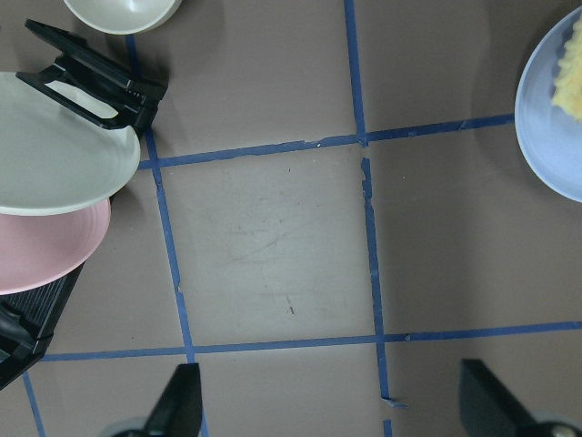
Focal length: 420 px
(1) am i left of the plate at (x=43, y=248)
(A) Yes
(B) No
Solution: (B) No
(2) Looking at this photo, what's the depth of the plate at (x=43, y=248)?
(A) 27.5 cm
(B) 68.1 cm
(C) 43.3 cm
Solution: (C) 43.3 cm
